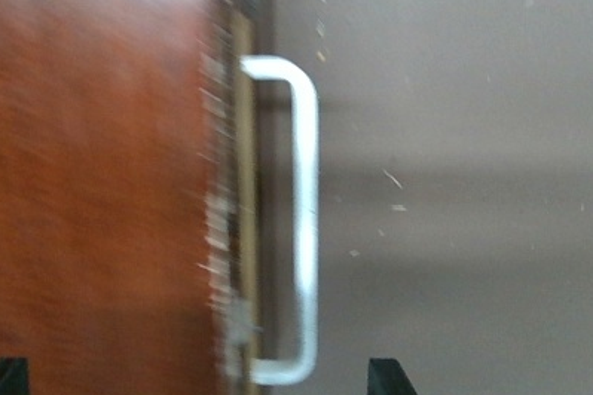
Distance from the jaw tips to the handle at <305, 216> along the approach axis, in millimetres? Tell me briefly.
The handle at <305, 216> is 125 mm ahead.
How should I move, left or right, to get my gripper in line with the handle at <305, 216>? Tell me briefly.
Going by the photo, right.
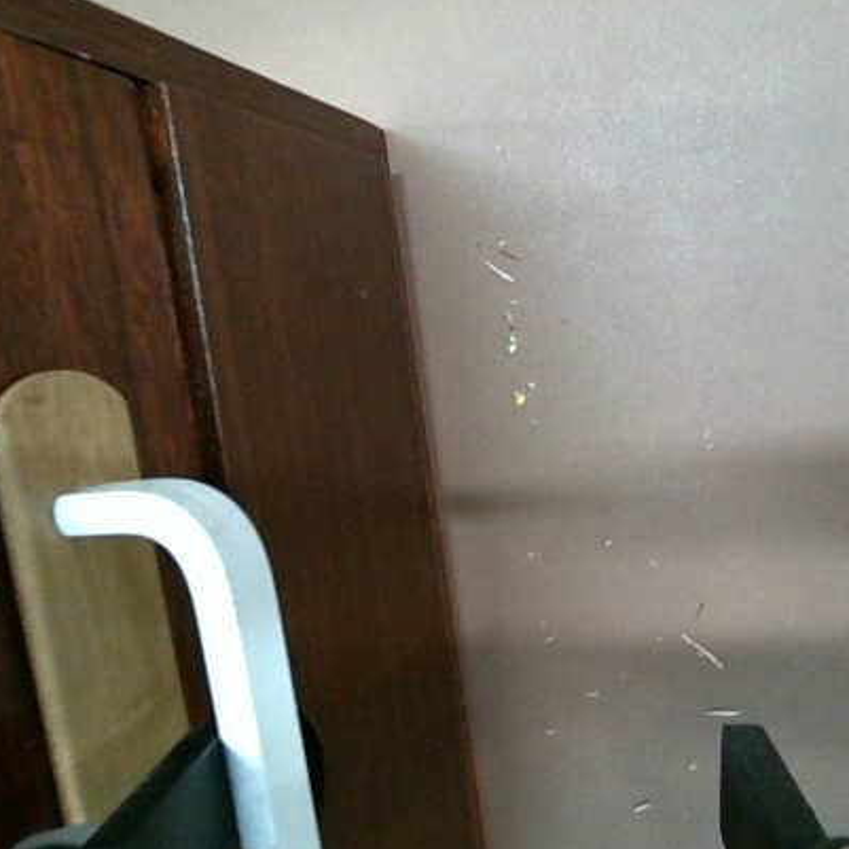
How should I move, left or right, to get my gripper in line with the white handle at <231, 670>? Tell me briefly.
Going by the photo, left.
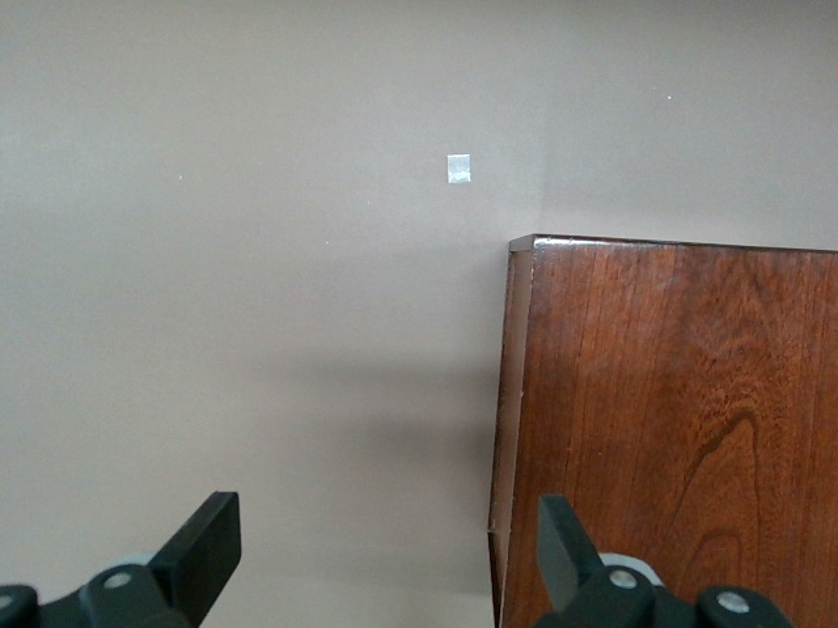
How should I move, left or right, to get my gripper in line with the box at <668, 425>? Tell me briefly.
Going by the photo, right.
